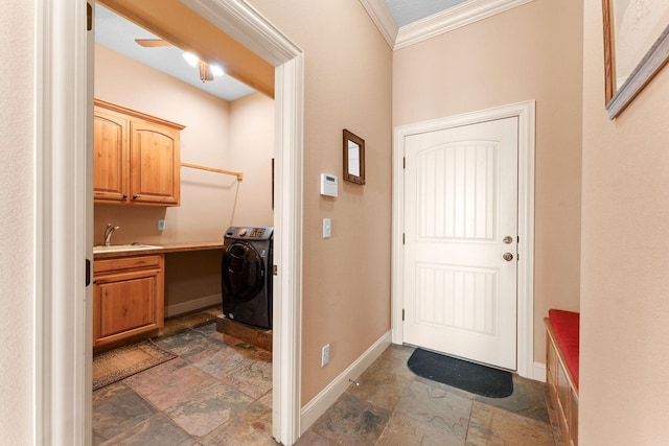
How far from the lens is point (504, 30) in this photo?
7.07ft

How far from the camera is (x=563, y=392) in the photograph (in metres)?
1.39

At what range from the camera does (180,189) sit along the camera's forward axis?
134 inches

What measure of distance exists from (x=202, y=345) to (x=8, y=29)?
259cm

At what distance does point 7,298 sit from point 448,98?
2.76 meters

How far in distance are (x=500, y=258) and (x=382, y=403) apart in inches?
55.2

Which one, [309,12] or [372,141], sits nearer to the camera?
[309,12]

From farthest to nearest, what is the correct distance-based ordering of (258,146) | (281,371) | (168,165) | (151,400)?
(258,146)
(168,165)
(151,400)
(281,371)

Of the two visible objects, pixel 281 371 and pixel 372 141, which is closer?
pixel 281 371

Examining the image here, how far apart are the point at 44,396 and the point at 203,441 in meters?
1.07

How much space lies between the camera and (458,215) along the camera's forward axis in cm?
231

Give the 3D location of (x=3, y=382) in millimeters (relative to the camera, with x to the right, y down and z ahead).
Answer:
(-739, 357, 606)

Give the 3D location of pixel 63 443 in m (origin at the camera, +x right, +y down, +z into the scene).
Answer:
(-0.67, 0.55, 0.68)

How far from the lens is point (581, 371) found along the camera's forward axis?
950mm

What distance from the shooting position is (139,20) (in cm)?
142

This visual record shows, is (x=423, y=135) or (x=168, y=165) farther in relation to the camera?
(x=168, y=165)

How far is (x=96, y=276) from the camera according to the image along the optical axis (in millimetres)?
2256

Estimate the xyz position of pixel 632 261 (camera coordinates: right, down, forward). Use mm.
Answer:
(664, 86, 604)

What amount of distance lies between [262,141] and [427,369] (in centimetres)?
333

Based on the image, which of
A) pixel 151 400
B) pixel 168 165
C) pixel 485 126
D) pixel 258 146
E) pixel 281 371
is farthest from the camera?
pixel 258 146

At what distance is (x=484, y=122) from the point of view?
2221mm

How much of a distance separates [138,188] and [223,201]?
1.25 metres

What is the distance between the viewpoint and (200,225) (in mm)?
3730
